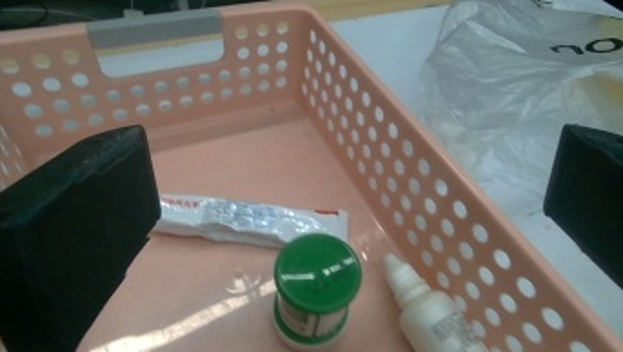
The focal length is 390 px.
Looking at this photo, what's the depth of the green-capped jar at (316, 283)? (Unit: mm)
173 millimetres
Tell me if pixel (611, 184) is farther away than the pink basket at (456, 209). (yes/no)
no
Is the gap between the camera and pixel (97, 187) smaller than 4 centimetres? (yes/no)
no
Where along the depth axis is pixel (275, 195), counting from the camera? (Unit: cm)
27.0 centimetres
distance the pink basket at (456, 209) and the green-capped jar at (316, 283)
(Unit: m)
0.079 metres
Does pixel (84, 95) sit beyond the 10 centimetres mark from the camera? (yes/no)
yes
